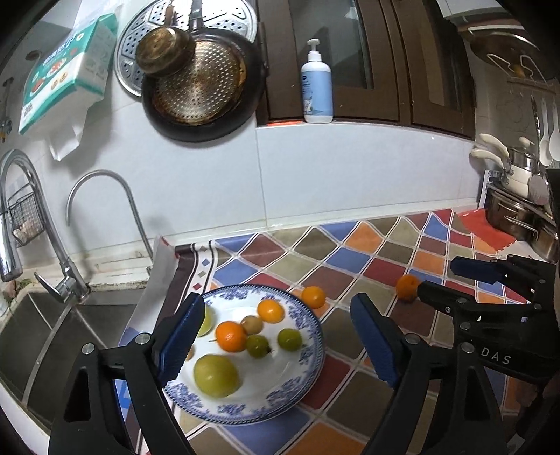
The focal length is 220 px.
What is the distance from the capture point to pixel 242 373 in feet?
0.695

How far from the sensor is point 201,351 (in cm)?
24.0

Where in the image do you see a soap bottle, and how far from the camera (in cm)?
(317, 90), 34.1 cm

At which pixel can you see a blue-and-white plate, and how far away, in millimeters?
(245,407), 168 millimeters

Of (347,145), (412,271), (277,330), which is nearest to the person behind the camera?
(277,330)

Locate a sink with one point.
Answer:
[45,336]

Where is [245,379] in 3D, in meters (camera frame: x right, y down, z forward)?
(-0.037, 0.161, 0.204)

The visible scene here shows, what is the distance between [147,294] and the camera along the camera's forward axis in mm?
300

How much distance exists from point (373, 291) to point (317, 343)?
142 millimetres

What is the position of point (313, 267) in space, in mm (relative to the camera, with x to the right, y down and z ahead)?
(66, 54, 390)

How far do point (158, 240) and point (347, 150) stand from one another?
0.411 meters

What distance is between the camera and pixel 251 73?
279 mm

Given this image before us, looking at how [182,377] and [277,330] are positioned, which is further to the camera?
[277,330]

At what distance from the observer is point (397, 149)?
40.6 cm

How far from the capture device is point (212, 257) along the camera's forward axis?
436 mm

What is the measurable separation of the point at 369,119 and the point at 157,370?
1.872ft

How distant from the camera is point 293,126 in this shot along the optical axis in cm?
36.5

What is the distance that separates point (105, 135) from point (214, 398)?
50.2 cm

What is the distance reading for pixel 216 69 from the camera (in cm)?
25.8

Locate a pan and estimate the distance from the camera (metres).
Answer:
(199,87), 0.270 metres

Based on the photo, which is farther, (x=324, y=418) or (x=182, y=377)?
(x=182, y=377)
